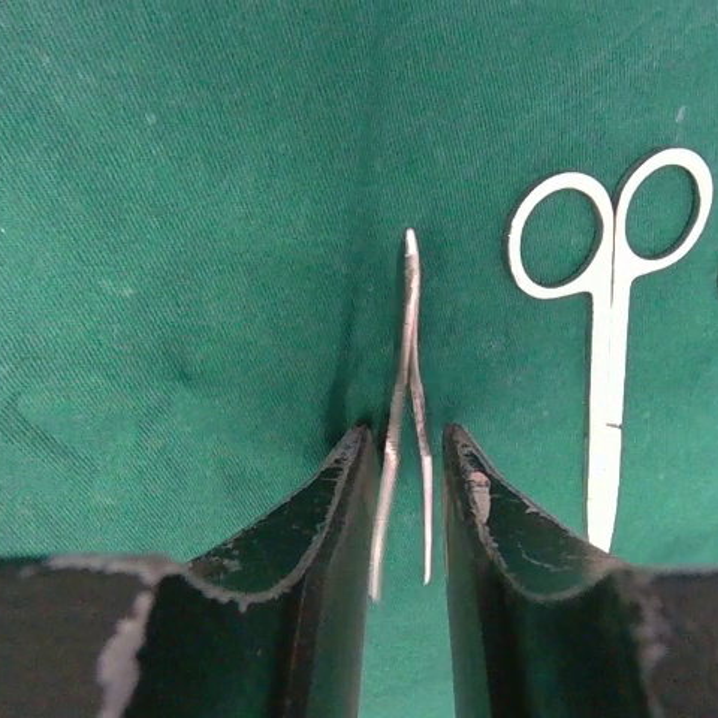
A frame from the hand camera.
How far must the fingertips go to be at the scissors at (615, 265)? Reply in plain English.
Straight-line range from the fingertips to the scissors at (615, 265): 64 mm.

